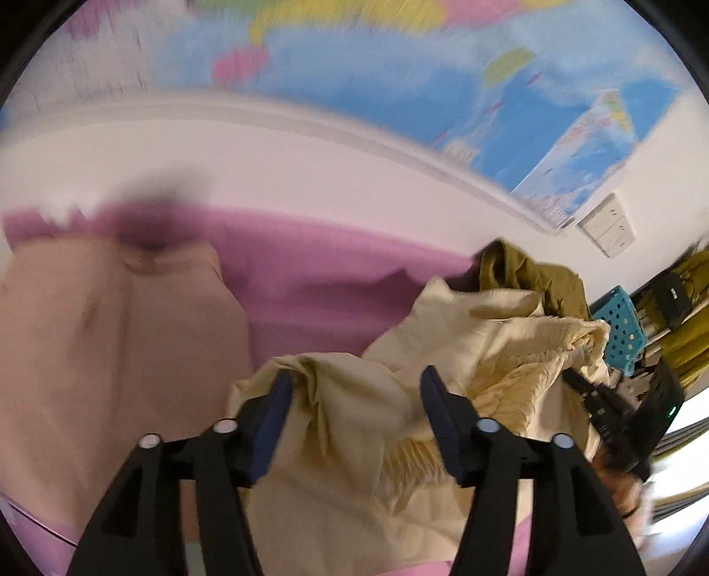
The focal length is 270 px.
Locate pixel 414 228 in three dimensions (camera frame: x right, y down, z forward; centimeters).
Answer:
(6.7, -8.2, 28.7)

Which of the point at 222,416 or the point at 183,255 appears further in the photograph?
the point at 183,255

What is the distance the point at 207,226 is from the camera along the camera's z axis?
215mm

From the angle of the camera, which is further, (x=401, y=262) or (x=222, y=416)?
(x=401, y=262)

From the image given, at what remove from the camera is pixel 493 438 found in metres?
0.065

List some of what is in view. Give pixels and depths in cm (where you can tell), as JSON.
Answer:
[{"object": "elastic waistband", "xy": [517, 390]}, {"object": "pink cloth", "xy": [319, 284], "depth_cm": 28.8}, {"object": "blue perforated basket", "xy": [621, 328]}, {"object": "tan garment", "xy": [111, 355]}]

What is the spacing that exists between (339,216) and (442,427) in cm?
21.9

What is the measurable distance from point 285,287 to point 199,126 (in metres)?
0.177

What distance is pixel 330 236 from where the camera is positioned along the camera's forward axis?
264mm

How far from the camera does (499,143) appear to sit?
20.3 centimetres

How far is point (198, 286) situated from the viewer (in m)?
0.193

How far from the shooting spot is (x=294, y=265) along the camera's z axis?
26.8 centimetres

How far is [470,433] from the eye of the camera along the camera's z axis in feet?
0.235

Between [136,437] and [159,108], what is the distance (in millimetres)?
226

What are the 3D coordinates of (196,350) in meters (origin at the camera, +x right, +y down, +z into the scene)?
(-0.110, 0.033, 0.167)

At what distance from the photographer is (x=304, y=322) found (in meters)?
0.262

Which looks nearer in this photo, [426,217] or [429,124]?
[429,124]

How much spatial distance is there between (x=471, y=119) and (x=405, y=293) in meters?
0.217
